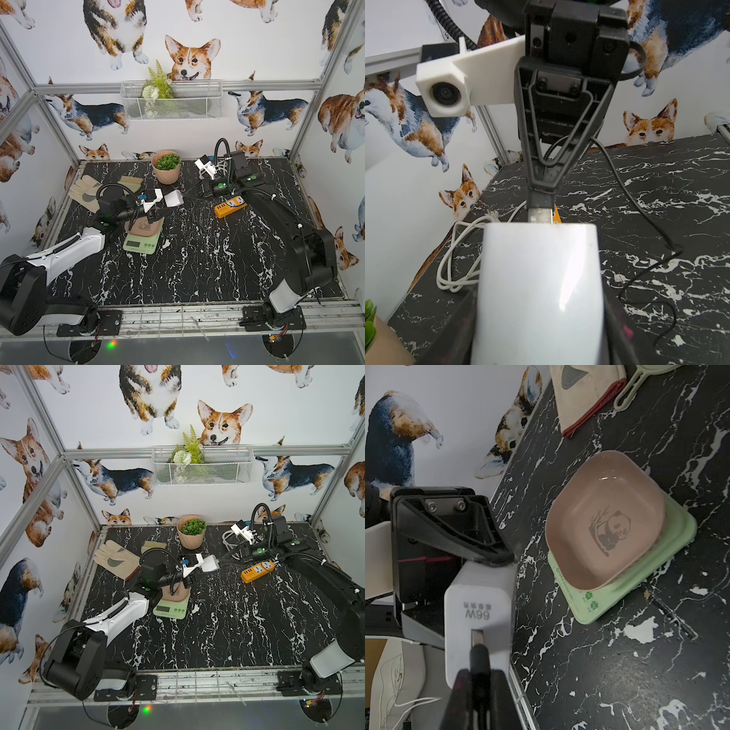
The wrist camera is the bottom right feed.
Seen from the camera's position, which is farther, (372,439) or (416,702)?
(416,702)

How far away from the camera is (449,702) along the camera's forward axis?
0.07m

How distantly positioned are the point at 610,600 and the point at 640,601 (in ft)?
0.11

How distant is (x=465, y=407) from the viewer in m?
0.61

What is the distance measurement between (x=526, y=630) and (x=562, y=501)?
0.767 ft

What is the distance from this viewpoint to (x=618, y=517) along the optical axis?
35.9 centimetres

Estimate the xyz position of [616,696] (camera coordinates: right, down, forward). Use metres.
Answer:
(0.077, 0.166, 0.357)

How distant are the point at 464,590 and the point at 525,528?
0.46 m

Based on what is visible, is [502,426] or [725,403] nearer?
[725,403]

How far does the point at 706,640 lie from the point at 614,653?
102 millimetres

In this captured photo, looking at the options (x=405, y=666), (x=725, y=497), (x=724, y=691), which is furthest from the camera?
(x=405, y=666)

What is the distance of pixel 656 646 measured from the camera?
33.8 cm

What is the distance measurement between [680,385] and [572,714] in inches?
16.88

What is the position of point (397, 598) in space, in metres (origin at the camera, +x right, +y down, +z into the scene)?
(-0.105, 0.034, 0.171)

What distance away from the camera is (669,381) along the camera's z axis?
0.39m

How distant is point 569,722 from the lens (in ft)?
1.30

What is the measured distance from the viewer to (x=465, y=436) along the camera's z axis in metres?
0.64

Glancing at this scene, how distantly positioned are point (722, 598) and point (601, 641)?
144 millimetres

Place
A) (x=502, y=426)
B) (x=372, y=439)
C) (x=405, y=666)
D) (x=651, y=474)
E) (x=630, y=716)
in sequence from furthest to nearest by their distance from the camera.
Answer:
(x=405, y=666) > (x=502, y=426) > (x=372, y=439) > (x=651, y=474) > (x=630, y=716)

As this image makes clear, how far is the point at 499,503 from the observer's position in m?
0.66

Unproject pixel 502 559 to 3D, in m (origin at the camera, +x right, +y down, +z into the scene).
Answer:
(-0.021, 0.005, 0.121)

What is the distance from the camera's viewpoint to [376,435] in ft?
1.76

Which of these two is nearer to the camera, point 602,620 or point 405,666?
point 602,620
